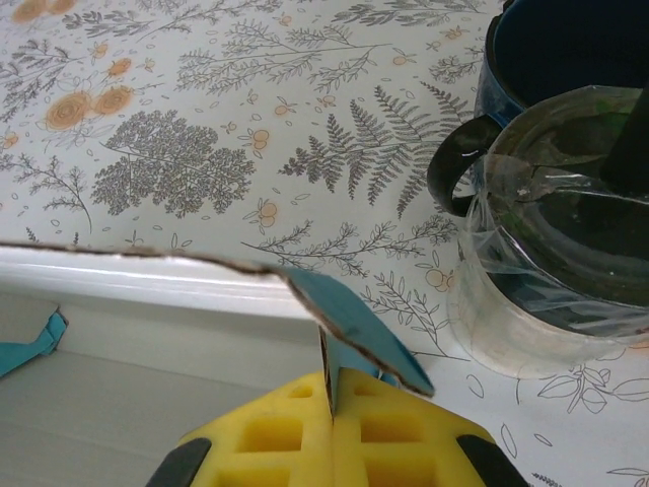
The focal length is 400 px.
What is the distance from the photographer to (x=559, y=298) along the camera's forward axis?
9.0 cm

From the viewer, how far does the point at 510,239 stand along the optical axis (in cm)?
9.2

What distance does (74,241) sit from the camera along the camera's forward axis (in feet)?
0.858

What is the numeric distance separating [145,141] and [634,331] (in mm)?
300

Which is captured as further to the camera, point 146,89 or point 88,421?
point 146,89

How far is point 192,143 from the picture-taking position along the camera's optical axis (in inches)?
10.95

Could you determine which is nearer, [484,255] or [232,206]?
[484,255]

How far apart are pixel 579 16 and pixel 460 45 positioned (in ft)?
0.380

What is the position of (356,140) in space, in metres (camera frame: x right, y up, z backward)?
(0.018, 0.065, -0.251)

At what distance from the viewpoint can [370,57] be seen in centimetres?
28.0

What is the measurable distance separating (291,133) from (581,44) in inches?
6.48

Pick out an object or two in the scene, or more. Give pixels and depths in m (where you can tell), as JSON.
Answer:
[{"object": "clear cup", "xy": [548, 244]}, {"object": "dark blue mug", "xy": [548, 51], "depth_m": 0.170}]

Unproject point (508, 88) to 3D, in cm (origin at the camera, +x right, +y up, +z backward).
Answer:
(6.4, 5.4, -13.9)

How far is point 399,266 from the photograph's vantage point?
21.0 cm

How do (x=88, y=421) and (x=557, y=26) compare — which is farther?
(x=88, y=421)

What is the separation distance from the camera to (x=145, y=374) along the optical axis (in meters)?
0.216

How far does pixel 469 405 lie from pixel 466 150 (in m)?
0.112

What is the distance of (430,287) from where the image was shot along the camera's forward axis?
0.202 m
